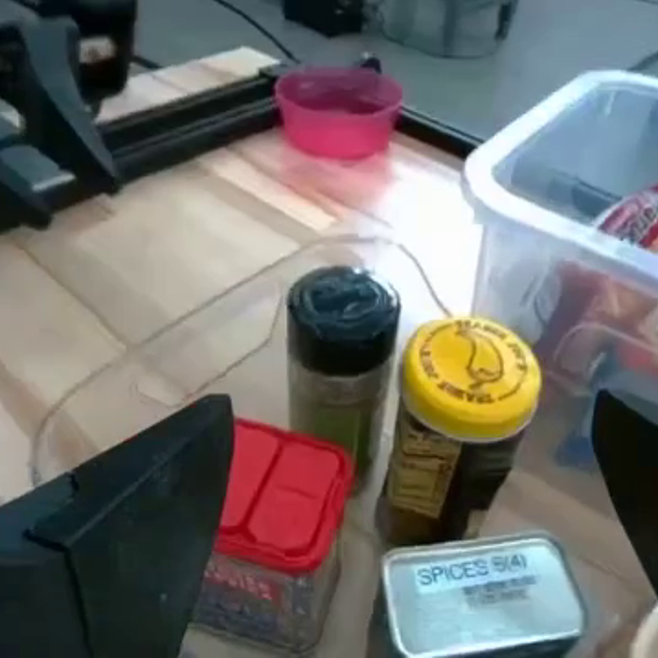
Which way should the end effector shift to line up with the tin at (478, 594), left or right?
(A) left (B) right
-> B
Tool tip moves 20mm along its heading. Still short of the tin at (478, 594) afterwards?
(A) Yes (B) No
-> A
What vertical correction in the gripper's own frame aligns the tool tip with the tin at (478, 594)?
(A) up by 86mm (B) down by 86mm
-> B
